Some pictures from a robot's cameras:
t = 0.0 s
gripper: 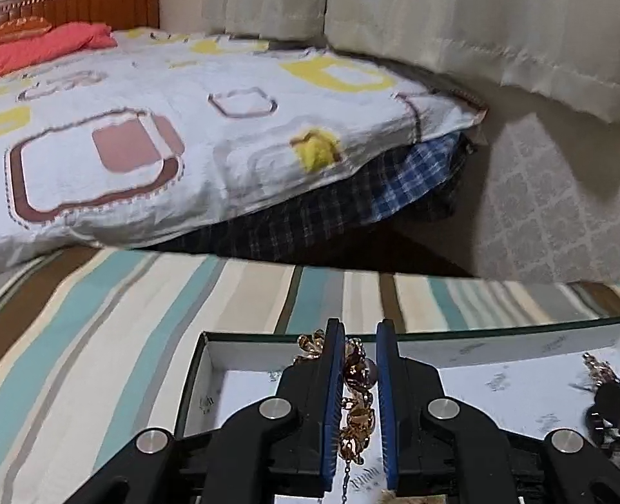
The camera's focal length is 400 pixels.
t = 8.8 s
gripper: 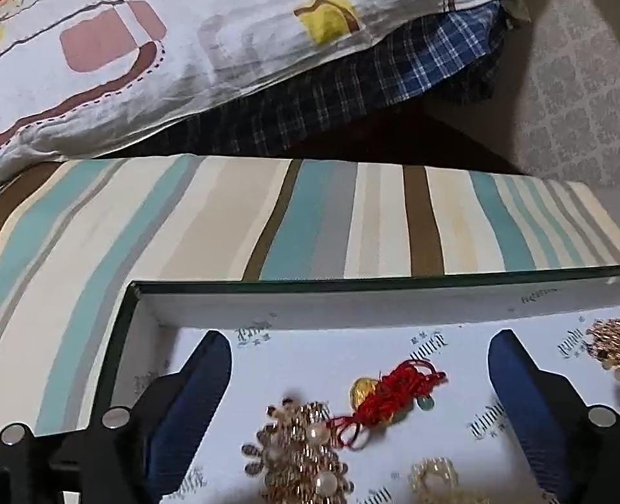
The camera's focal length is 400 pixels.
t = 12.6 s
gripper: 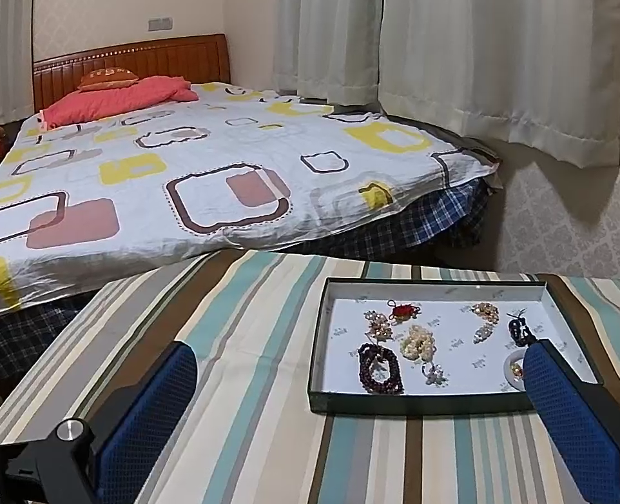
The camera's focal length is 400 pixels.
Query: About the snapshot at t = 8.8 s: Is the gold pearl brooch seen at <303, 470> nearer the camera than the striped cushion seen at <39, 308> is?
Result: Yes.
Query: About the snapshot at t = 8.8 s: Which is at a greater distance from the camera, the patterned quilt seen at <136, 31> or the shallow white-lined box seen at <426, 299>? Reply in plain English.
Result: It's the patterned quilt.
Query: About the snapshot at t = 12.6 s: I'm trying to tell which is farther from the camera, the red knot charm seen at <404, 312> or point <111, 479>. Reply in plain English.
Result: The red knot charm seen at <404, 312>, it's more distant.
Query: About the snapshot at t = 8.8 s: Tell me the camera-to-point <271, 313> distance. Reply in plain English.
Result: Maybe 16.4 cm.
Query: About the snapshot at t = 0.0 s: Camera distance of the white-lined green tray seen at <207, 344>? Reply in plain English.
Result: 24.0 cm or so.
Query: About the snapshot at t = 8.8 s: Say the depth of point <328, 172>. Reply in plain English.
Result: 27.1 cm.
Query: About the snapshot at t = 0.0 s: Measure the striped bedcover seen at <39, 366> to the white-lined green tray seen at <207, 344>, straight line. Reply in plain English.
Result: Looks like 14.3 cm.
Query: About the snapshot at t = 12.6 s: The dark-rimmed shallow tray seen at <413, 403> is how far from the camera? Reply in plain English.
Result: It's roughly 36.3 cm from the lens.
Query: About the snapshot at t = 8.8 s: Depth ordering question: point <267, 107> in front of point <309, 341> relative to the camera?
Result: No.
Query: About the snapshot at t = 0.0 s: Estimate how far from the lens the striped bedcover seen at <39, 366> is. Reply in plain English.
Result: I'd estimate 23.9 cm.
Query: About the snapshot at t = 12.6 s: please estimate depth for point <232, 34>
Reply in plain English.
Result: 241.1 cm.
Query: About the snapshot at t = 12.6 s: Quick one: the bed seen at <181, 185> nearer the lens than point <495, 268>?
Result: Yes.
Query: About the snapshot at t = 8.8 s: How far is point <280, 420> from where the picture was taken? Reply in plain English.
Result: 14.2 cm from the camera.
